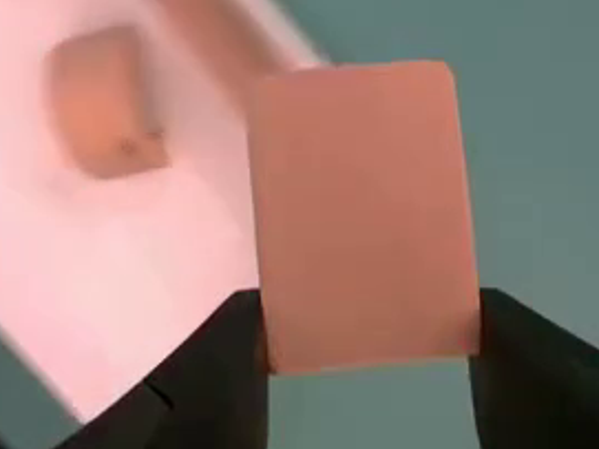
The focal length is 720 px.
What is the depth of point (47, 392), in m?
0.35
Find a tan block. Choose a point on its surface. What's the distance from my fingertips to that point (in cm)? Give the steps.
Where the fingertips would meet: pixel (388, 334), depth: about 10.9 cm
Tan block: pixel (368, 257), depth: about 9.8 cm
Forward = object depth - fingertip depth = 9.8 - 10.9 = -1.1 cm
Right of the fingertips: about -0.4 cm
Down from the fingertips: about -1.2 cm
Distance = sqrt(forward^2 + right^2 + down^2) = sqrt((-1.1)^2 + (-0.4)^2 + (-1.2)^2) = 1.7 cm
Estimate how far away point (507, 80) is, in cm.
27.2
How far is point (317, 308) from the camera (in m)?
0.10
